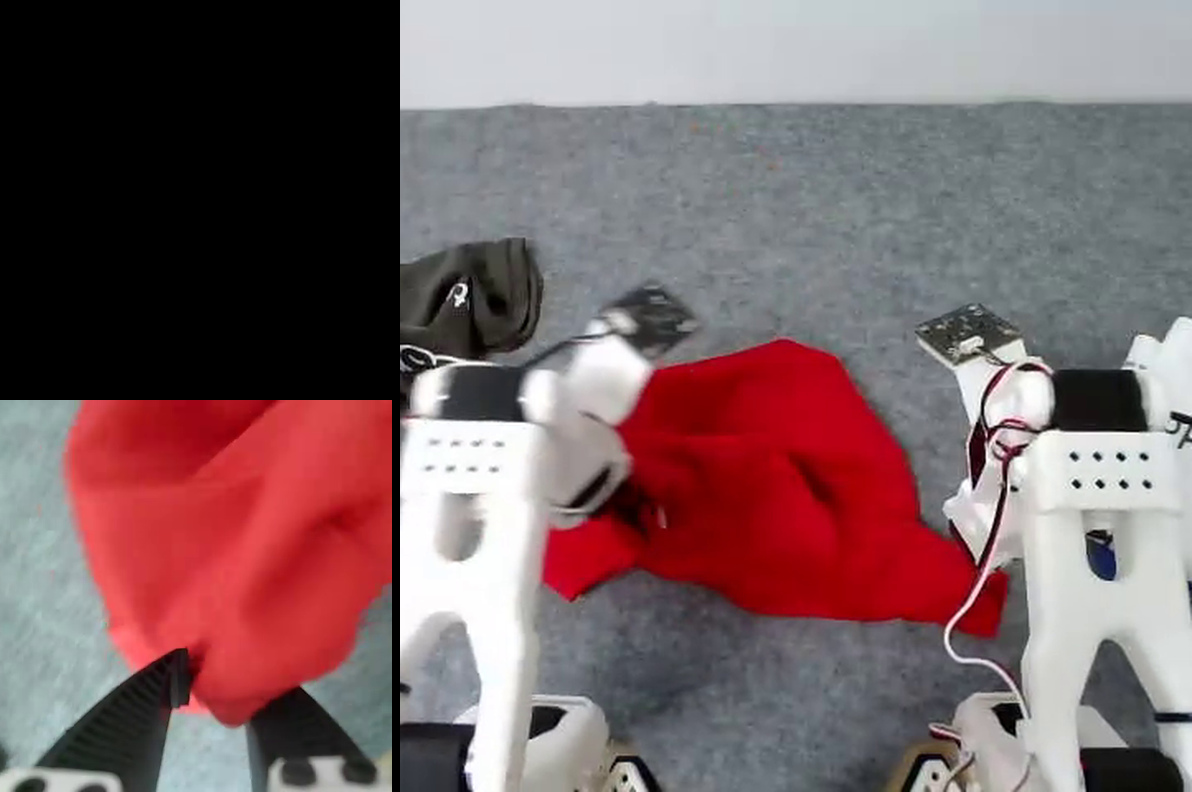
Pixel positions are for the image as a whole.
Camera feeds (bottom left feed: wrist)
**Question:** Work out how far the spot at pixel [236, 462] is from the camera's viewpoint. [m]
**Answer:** 0.158 metres

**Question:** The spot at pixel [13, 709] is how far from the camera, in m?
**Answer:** 0.233 metres

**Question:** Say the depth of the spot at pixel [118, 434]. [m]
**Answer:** 0.160 metres

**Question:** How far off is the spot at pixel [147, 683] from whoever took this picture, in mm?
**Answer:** 112 millimetres

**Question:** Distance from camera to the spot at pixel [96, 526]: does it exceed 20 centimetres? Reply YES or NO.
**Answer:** NO

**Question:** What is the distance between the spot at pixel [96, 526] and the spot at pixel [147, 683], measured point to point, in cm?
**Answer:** 8.7 centimetres

